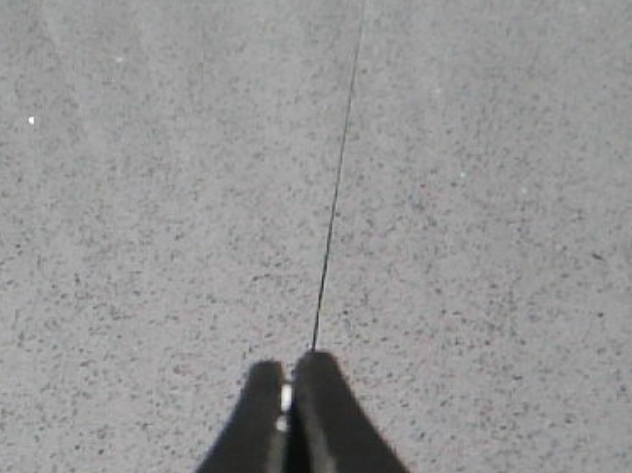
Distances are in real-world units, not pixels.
> Distance between pixel [519, 412] and pixel [158, 129] please
Roughly 261 mm in a straight line.
> is the camera less than 800 mm away from pixel [158, 129]
Yes
> Taking depth into account, what's the distance between pixel [344, 345] and pixel [449, 148]?
It comes to 140 mm.
> Is pixel [60, 9] nearer to the point the photo was taken from than pixel [519, 412]?
No
> Guess how far pixel [449, 148] is from the lens.
It's 447 mm away.
